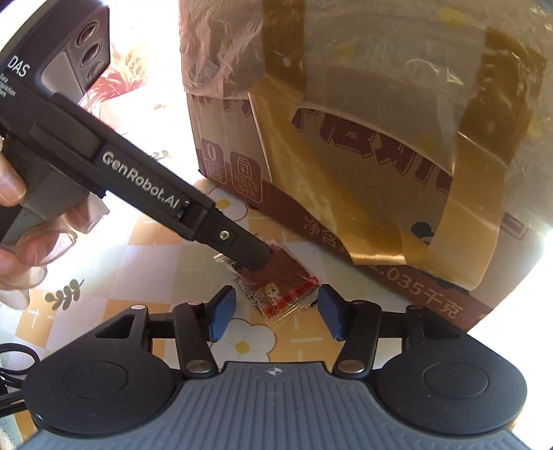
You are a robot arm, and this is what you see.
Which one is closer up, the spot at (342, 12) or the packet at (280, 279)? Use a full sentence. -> The spot at (342, 12) and the packet at (280, 279) differ in depth, and the closer of them is the spot at (342, 12).
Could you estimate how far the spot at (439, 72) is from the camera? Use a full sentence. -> The spot at (439, 72) lies at roughly 0.074 m from the camera.
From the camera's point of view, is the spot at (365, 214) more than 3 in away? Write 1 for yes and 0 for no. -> 1
